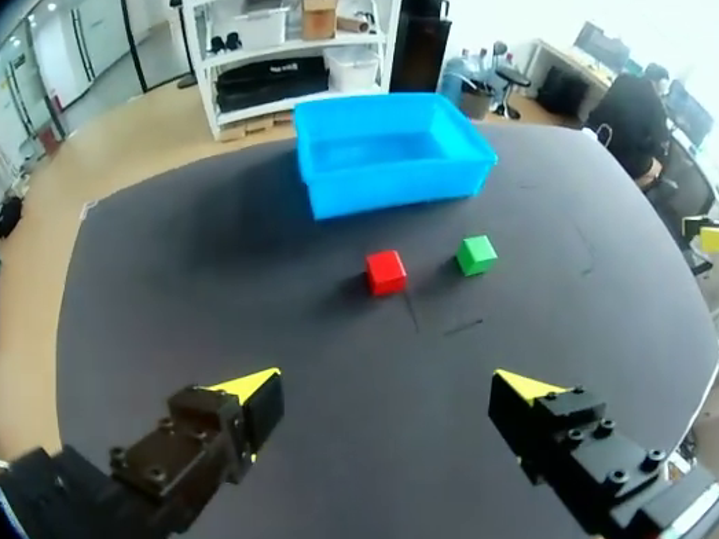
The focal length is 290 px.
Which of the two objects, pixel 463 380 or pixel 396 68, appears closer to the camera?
pixel 463 380

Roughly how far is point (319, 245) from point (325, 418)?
17.8 cm

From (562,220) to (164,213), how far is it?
0.581m

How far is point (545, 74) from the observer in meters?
1.870

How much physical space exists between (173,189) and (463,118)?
435 mm

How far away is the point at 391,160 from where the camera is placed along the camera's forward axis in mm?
385

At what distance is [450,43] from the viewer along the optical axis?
5.187 ft

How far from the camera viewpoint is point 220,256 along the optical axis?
304mm

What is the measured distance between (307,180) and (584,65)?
267.8cm

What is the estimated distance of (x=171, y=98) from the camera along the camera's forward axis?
1957 mm

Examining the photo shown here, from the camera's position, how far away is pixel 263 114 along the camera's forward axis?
1617mm

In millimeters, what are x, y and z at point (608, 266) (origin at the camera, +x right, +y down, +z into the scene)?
(368, -5, 313)

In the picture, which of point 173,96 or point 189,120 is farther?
point 173,96

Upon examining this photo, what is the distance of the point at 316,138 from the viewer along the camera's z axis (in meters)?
0.391

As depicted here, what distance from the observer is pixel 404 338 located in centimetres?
26.2

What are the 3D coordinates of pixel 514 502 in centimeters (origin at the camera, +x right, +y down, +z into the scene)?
(13.8, 22.1, 17.5)

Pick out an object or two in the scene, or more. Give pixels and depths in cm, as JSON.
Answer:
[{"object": "worktop", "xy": [206, 292], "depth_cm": 28.2}, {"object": "blue plastic box", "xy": [393, 186], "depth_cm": 30.9}, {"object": "red cube", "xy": [385, 271], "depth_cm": 26.8}]

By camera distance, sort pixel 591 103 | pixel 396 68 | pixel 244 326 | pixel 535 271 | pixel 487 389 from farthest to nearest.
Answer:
pixel 591 103
pixel 396 68
pixel 535 271
pixel 244 326
pixel 487 389
